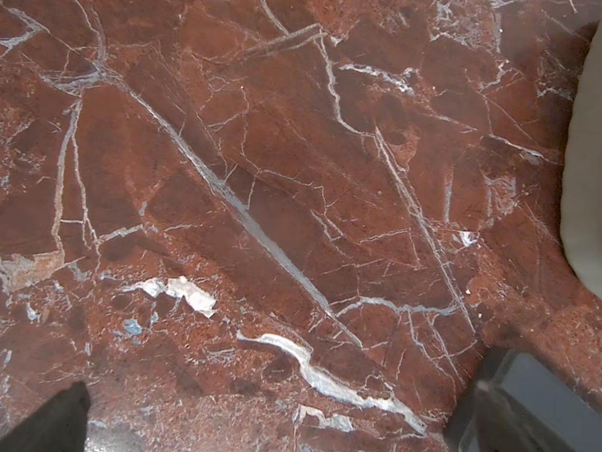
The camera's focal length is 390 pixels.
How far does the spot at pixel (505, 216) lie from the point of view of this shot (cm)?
28.1 centimetres or so.
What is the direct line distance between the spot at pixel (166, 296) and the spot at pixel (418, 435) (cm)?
The distance is about 17.0 centimetres.
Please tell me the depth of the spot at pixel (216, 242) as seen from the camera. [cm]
24.3 centimetres, roughly.
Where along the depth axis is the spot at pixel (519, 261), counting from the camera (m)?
The depth is 0.280 metres.
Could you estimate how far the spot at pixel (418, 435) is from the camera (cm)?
Somewhere near 25.6 centimetres.
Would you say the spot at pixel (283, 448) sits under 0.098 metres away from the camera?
no
